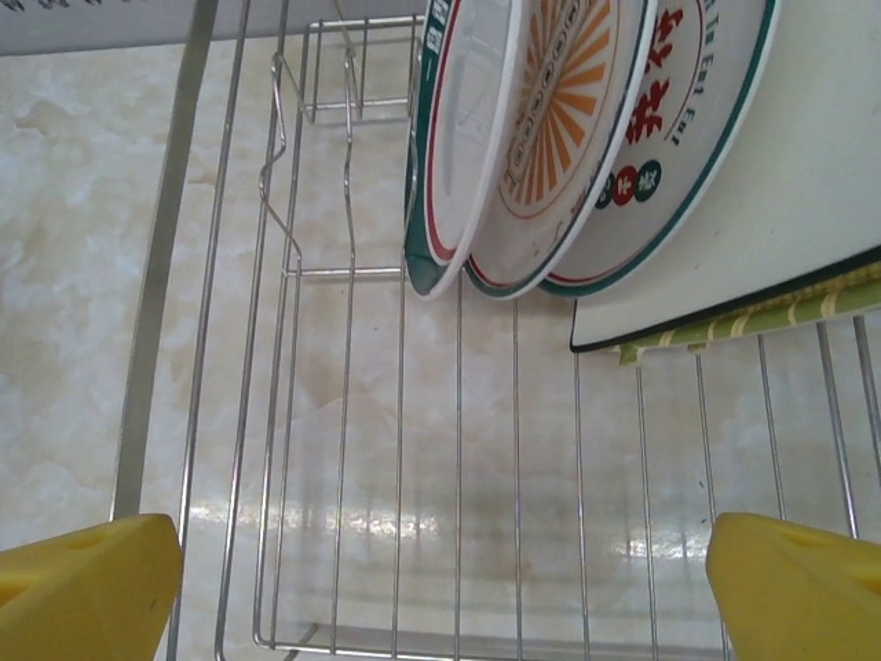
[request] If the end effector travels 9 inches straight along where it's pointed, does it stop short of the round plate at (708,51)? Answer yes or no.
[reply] no
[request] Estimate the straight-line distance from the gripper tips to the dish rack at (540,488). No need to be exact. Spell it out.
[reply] eight inches
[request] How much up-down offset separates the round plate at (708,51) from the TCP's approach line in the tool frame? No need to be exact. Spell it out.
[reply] up by three inches
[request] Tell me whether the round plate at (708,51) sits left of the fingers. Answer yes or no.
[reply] no
